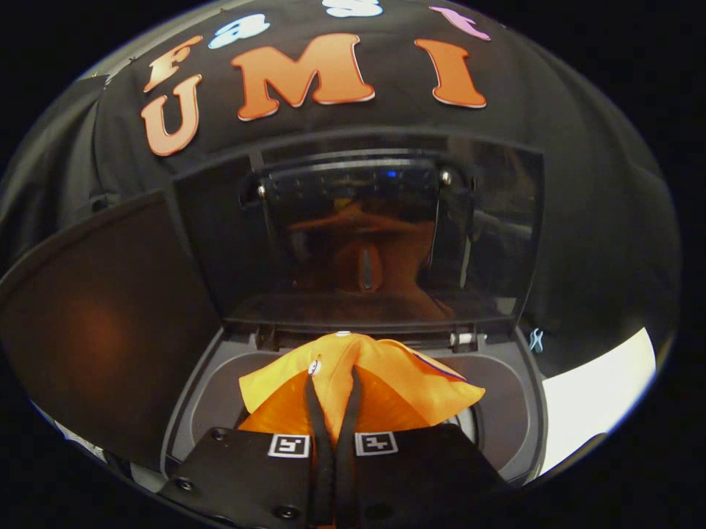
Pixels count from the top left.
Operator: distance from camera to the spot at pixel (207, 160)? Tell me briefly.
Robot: That's 55.8 centimetres.
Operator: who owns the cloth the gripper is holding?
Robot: Can't tell who owns it from the photo.
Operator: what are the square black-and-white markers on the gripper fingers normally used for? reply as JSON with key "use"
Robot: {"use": "letting a camera track the position of the gripper fingers"}
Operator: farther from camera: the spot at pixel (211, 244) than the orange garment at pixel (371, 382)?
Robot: Yes
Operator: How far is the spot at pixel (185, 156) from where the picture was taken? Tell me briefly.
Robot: Around 54.4 centimetres.
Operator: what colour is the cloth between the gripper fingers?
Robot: It's orange.
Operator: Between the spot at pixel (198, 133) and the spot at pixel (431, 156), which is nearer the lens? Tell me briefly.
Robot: That's the spot at pixel (431, 156).
